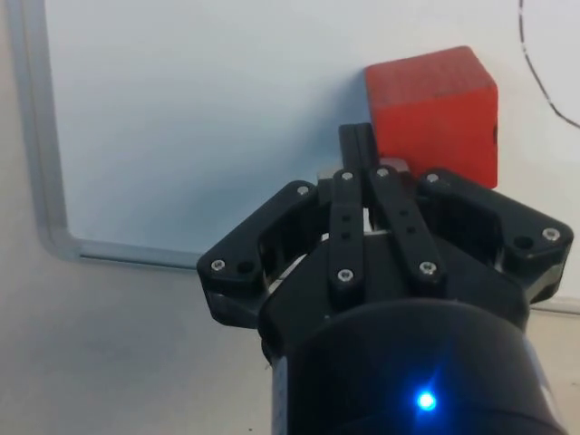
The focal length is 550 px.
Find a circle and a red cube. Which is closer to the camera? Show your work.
Circle: pixel (536, 72), depth ≈ 27.0 cm
Red cube: pixel (432, 106), depth ≈ 21.5 cm
Depths: 21.5 < 27.0
Answer: red cube
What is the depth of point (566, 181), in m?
0.31
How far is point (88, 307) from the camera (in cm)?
37.5
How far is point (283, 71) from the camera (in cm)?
27.3
